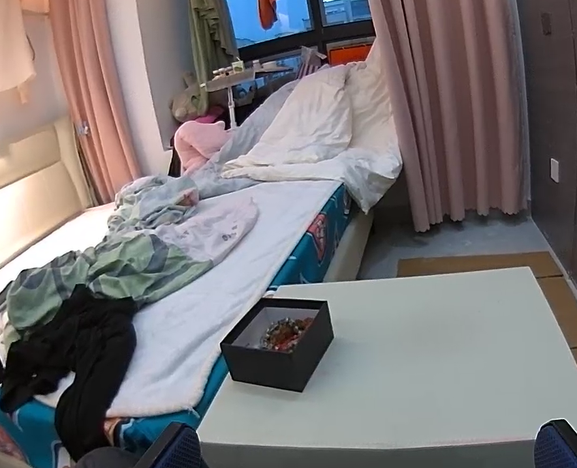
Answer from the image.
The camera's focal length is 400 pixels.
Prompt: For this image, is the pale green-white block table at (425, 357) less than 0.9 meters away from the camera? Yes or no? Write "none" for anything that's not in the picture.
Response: yes

